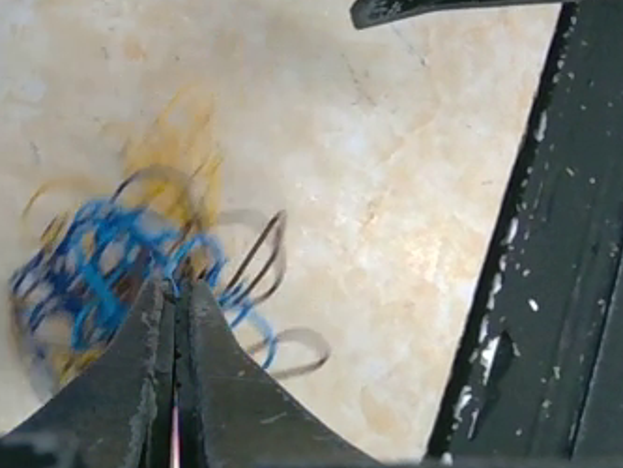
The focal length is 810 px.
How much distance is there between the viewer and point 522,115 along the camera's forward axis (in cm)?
46.3

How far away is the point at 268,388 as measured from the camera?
3.79 inches

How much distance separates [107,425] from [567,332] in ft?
1.288

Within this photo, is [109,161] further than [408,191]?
No

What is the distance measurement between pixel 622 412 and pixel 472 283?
0.099 metres

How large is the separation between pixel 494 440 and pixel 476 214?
0.372 feet

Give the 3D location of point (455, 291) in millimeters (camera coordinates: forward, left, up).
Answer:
(429, -70, -28)

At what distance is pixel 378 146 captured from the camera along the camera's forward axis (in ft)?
1.408

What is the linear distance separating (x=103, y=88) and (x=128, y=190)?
52 millimetres

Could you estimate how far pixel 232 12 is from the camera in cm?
41.4

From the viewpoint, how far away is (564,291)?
1.468 feet

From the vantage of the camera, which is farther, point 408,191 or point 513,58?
point 513,58

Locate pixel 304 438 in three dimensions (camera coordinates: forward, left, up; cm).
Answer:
(8.1, 0.1, -2.0)

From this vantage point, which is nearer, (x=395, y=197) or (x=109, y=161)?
(x=109, y=161)

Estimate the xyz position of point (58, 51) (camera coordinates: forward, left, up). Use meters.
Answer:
(0.378, 0.124, 0.089)

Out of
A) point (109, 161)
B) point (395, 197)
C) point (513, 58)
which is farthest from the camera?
point (513, 58)

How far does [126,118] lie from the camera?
0.384 meters

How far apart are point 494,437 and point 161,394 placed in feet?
1.153

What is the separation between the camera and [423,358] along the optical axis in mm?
416

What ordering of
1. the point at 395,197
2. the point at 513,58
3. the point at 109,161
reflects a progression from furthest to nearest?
1. the point at 513,58
2. the point at 395,197
3. the point at 109,161

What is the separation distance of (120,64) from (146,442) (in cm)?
33.6

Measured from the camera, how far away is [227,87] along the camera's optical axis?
0.405 meters

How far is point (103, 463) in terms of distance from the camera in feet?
0.230
